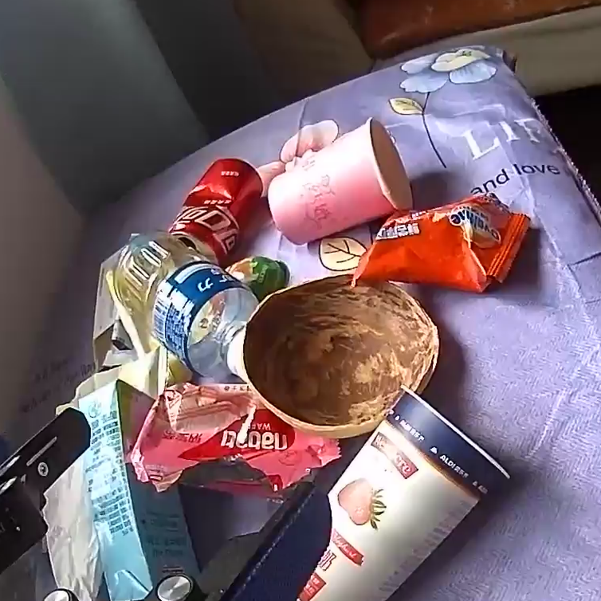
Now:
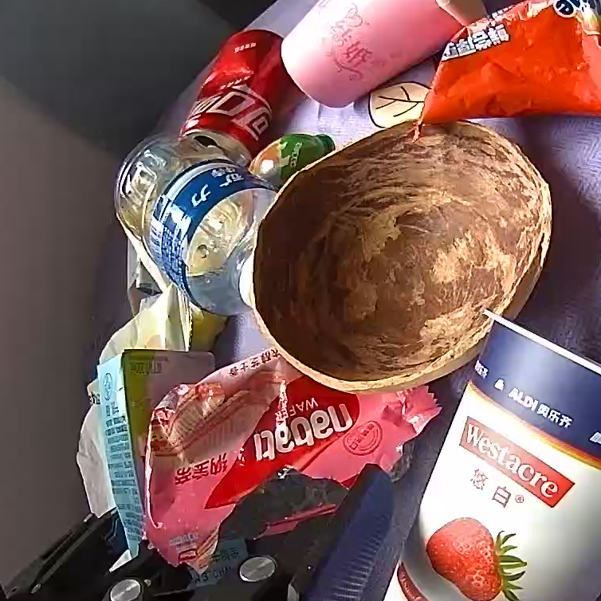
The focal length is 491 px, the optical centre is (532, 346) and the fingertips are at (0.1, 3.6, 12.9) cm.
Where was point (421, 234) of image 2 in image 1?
[346, 350]
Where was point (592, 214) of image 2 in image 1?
[457, 348]
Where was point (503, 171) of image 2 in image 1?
[405, 316]
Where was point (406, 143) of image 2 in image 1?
[343, 288]
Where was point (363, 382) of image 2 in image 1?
[313, 426]
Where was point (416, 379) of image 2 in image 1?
[339, 431]
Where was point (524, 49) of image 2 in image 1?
[427, 241]
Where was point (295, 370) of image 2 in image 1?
[263, 404]
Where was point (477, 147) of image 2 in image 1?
[391, 298]
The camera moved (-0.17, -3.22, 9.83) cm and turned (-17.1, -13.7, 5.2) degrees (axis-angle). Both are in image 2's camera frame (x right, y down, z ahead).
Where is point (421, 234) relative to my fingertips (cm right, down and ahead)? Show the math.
In image 1: (346, 350)
Lens distortion: too large to triangulate
Depth ~ 17.7 cm
Right of the camera ~ -4.1 cm
Down from the camera ~ -4.2 cm
From the fingertips = (right, down, depth) - fingertips = (-4.1, -4.2, 17.7) - (0.1, 3.6, 12.9) = (-4.2, -7.8, 4.8) cm
Between the fingers? no
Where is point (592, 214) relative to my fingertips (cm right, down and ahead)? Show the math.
In image 1: (457, 348)
Lens distortion: too large to triangulate
Depth ~ 15.3 cm
Right of the camera ~ 1.9 cm
Down from the camera ~ -4.3 cm
From the fingertips = (right, down, depth) - fingertips = (1.9, -4.3, 15.3) - (0.1, 3.6, 12.9) = (1.8, -7.9, 2.4) cm
Between the fingers? no
